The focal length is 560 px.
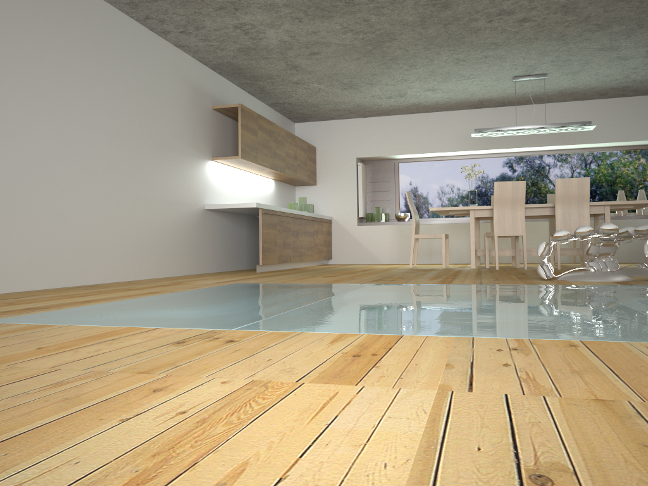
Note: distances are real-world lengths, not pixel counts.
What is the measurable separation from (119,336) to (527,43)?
5.61 meters

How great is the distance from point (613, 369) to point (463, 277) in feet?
12.4

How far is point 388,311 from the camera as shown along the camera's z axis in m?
2.40

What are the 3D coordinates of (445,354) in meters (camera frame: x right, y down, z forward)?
(0.31, 0.33, 1.44)

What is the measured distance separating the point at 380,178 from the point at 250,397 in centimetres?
876

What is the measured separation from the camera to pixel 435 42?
236 inches

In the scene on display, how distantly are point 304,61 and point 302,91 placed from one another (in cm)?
124

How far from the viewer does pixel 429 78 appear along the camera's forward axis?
286 inches

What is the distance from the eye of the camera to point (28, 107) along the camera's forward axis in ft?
13.2

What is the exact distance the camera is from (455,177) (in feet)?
30.8

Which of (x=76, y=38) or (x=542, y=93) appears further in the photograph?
(x=542, y=93)

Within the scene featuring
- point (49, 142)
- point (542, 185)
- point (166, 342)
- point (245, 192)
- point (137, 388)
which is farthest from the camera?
point (542, 185)

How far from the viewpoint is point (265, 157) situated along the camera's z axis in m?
7.37

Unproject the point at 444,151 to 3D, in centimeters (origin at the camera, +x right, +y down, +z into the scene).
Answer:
(194, -120, 901)

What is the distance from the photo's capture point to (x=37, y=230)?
4.08m

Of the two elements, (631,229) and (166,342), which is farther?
(631,229)

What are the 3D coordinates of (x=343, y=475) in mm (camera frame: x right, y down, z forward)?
(23, 303, 680)

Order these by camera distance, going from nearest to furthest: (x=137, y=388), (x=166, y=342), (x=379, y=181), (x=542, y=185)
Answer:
(x=137, y=388), (x=166, y=342), (x=542, y=185), (x=379, y=181)

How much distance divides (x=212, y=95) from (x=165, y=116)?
45.0 inches

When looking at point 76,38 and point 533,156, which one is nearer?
point 76,38

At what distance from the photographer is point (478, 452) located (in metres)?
0.75

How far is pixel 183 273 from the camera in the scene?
6.05 m

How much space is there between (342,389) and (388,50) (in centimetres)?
564
